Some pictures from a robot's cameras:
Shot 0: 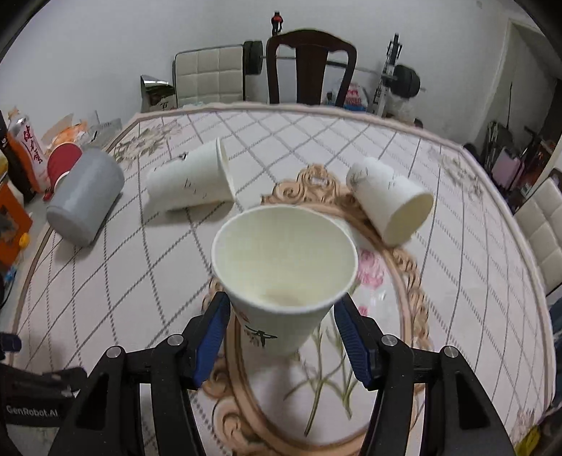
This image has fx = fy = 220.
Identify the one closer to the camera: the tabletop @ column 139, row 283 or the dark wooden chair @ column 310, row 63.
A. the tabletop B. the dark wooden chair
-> A
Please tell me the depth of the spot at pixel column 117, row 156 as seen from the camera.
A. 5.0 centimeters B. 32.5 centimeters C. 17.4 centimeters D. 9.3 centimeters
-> B
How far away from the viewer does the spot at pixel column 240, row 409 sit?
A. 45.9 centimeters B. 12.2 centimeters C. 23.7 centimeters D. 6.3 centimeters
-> B
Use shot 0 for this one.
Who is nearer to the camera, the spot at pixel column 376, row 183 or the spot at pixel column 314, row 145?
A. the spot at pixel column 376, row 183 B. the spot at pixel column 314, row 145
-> A
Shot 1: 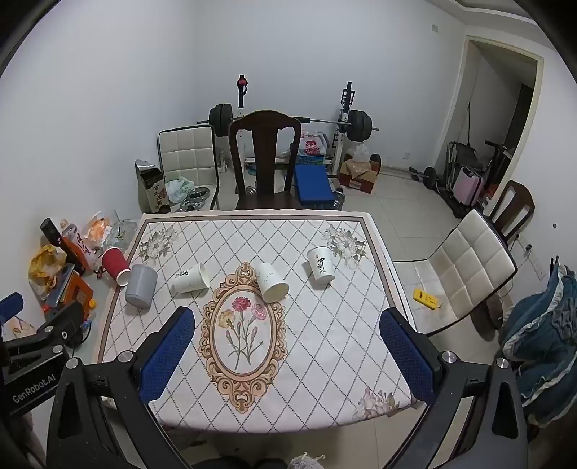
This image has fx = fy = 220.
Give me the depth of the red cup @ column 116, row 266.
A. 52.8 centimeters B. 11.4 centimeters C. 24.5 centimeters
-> A
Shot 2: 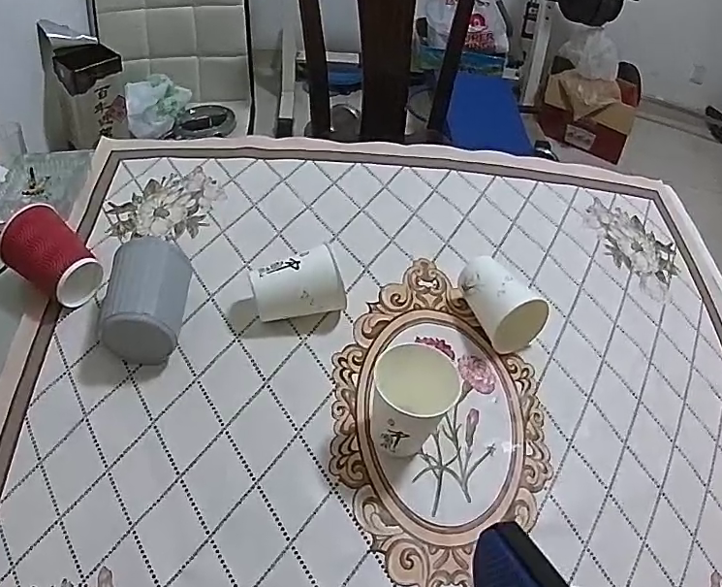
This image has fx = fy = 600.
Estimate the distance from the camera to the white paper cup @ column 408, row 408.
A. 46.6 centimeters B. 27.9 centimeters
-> A
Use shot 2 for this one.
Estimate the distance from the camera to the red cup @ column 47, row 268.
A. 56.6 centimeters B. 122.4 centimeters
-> A
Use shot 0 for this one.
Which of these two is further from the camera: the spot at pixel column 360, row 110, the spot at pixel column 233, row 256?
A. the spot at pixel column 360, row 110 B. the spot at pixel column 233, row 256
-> A
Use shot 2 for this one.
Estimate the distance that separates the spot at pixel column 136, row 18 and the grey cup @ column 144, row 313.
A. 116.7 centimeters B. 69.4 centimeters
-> A
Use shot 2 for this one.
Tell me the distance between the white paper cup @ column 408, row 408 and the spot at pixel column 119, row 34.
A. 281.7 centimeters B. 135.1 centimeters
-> B
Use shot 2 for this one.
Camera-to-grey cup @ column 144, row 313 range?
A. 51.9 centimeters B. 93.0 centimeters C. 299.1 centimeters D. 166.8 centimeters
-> A
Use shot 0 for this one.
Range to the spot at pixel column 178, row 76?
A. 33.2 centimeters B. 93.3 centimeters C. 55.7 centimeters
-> B
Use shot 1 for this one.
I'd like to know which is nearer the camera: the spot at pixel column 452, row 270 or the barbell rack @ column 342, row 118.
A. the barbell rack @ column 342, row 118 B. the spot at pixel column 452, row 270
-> B
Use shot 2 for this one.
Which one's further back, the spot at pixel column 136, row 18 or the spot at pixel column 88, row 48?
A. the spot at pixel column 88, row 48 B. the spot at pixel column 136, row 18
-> B
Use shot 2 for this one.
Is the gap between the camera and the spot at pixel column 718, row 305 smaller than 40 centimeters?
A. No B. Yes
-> A
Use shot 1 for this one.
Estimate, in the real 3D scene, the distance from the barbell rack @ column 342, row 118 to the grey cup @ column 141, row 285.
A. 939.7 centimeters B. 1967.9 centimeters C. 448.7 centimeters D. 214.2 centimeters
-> D
